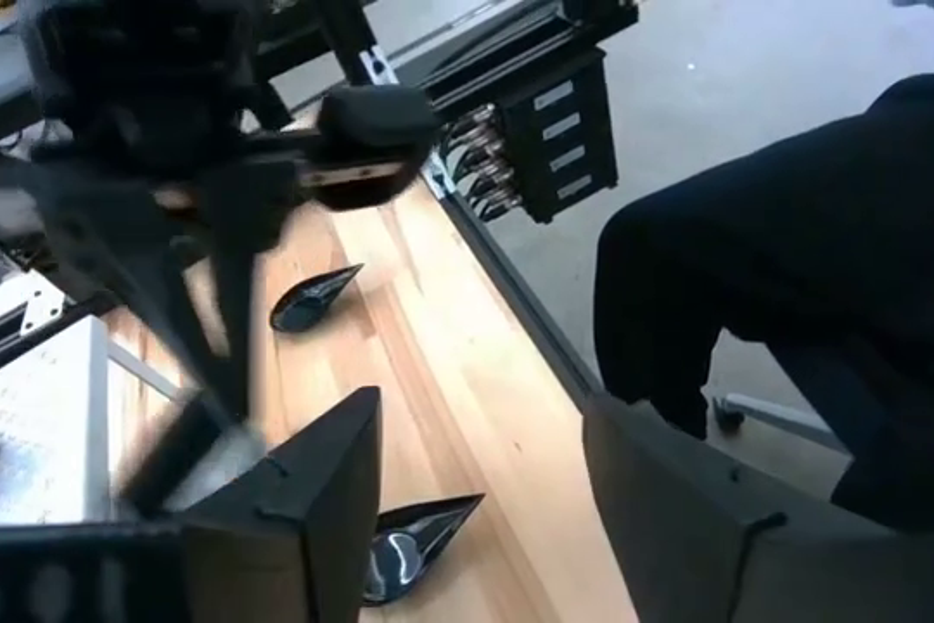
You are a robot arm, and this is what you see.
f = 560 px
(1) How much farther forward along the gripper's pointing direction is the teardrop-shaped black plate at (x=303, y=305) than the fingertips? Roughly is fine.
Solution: About 353 millimeters
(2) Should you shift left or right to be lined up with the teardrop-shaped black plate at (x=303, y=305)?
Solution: Left
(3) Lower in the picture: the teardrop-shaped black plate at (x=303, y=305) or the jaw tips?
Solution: The jaw tips
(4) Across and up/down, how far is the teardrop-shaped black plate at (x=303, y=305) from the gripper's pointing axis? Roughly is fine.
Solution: Left by 125 millimeters; down by 98 millimeters
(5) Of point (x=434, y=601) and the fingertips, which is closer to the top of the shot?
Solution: The fingertips
